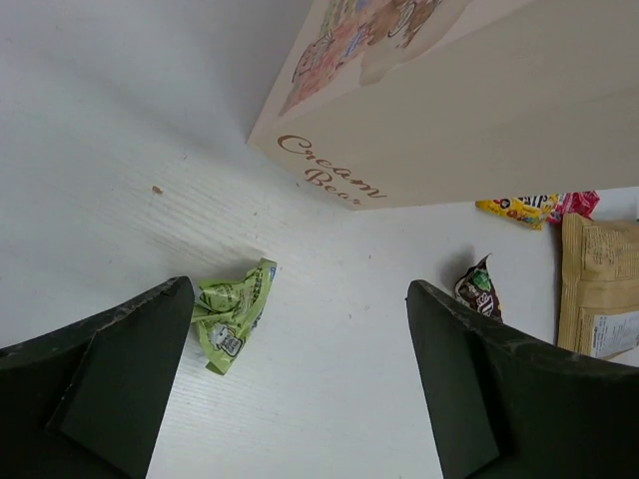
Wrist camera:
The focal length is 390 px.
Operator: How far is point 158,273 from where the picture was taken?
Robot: 26.1 cm, roughly.
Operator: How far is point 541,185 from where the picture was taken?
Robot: 19.5 cm, roughly.
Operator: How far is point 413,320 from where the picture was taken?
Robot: 14.2 cm, roughly.
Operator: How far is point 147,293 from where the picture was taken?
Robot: 12.3 cm, roughly.
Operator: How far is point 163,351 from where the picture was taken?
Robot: 12.3 cm, roughly.
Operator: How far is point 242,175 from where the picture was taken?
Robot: 28.9 cm, roughly.
